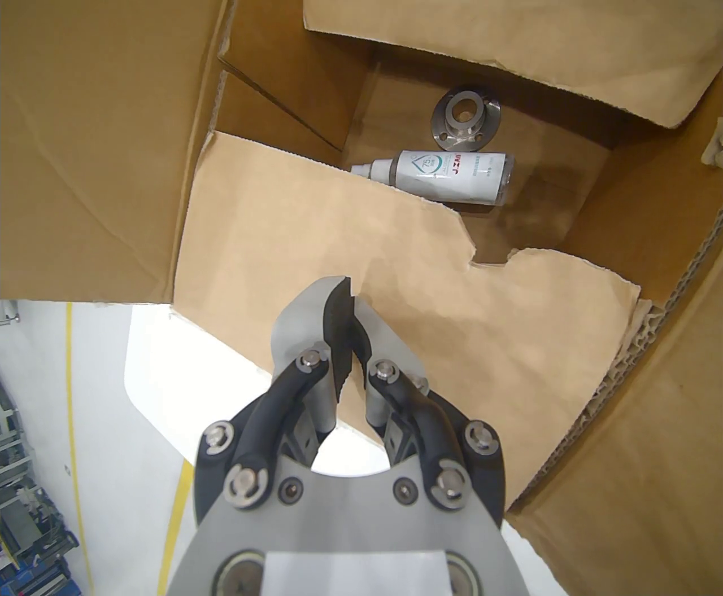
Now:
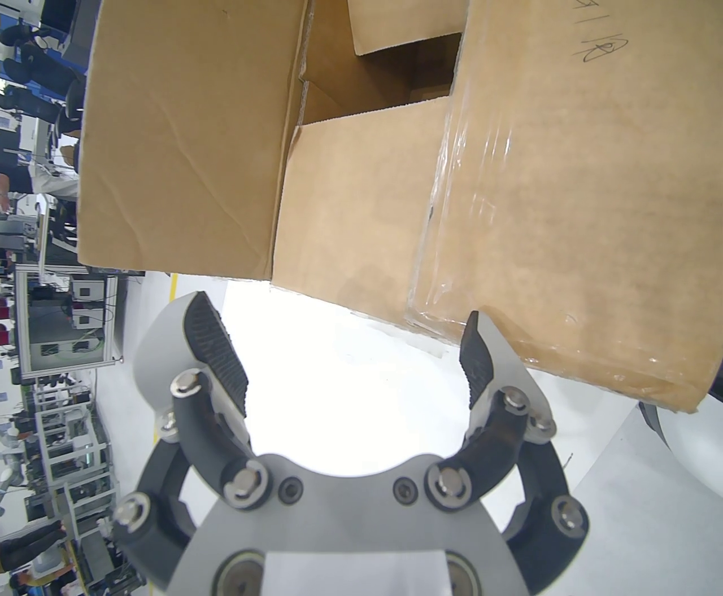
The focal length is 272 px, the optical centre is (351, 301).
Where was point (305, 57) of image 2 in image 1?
[230, 31]
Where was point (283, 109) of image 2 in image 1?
[197, 103]
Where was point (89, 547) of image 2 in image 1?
[10, 517]
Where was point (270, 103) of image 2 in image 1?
[178, 93]
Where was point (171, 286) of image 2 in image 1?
hidden
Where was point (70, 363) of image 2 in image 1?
out of view
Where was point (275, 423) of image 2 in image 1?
[205, 418]
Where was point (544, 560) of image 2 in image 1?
on the gripper
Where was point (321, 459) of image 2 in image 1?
hidden
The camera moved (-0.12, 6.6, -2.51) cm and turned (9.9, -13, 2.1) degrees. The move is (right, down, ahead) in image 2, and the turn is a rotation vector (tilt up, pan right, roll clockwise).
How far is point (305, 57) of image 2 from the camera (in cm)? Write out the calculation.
Match in image 1: (230, 31)
Lens distortion: too large to triangulate
Depth by eye ≈ 19.3 cm
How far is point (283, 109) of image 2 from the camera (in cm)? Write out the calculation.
Match in image 1: (197, 103)
Lens distortion: too large to triangulate
Depth by eye ≈ 20.1 cm
